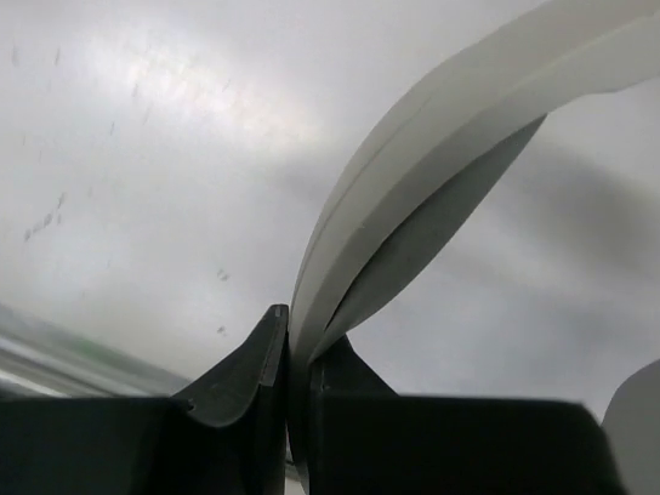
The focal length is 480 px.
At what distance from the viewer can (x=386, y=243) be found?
0.10 m

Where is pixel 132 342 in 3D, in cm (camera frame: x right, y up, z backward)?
(-14.4, -7.0, -34.3)

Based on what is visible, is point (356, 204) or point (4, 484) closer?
point (4, 484)

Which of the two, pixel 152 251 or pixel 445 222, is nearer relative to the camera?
pixel 445 222

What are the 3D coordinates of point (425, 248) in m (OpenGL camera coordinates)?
(0.021, 0.000, -0.104)

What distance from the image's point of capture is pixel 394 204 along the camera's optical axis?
0.09 m

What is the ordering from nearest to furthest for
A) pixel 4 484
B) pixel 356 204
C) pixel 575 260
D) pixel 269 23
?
pixel 4 484
pixel 356 204
pixel 269 23
pixel 575 260

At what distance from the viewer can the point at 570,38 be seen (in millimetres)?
73

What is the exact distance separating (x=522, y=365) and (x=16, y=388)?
14.97 inches

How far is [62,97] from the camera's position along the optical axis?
1.028 feet

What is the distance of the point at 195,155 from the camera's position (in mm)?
327

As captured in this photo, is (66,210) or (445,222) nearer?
(445,222)

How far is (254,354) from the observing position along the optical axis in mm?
99

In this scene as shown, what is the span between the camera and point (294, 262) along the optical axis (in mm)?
344

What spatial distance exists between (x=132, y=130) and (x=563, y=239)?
318mm

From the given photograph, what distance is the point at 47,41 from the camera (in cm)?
30.7

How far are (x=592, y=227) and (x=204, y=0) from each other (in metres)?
0.32

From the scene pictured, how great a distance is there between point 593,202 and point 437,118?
32.6cm

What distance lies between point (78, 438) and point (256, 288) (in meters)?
0.32

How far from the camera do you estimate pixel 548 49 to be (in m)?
0.07

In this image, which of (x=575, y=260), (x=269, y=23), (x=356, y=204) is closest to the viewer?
(x=356, y=204)

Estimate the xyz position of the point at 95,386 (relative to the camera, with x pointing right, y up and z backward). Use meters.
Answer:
(-0.175, -0.103, -0.346)

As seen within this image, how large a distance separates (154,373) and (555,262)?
312 mm
